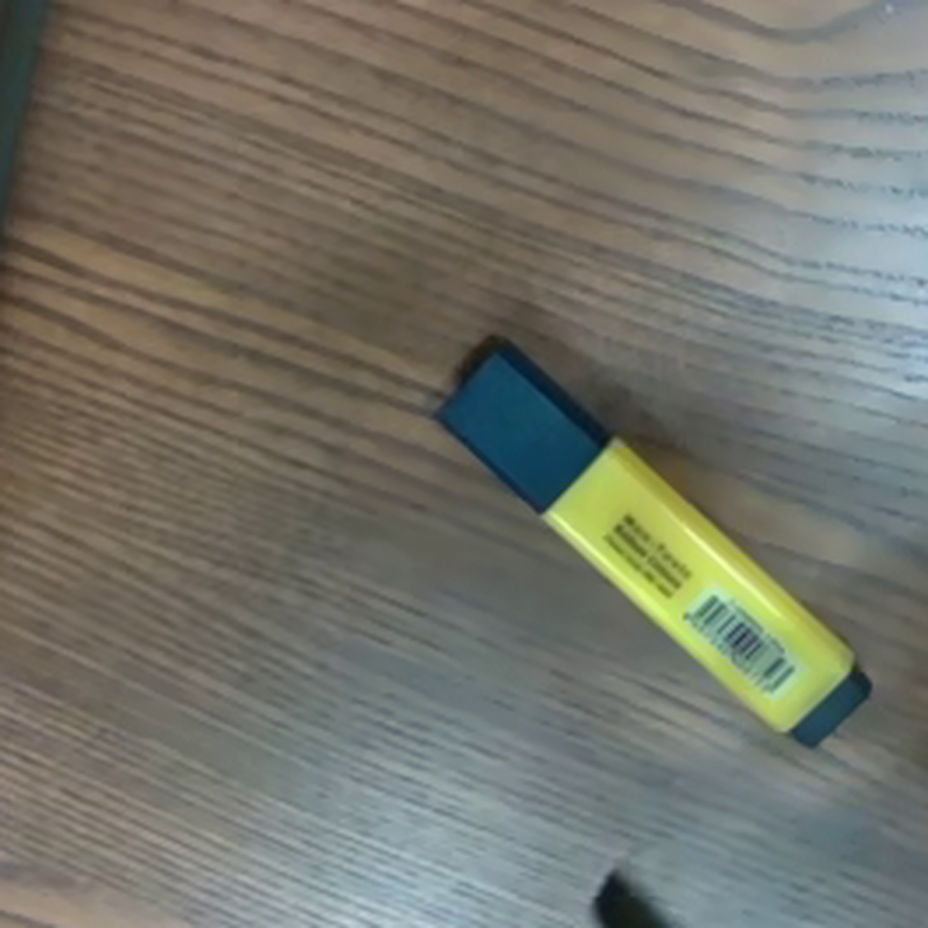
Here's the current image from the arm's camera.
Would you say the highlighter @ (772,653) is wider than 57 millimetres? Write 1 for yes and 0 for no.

0

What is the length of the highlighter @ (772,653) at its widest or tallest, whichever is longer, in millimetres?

114 millimetres.

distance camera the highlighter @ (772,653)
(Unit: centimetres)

25.4 centimetres.

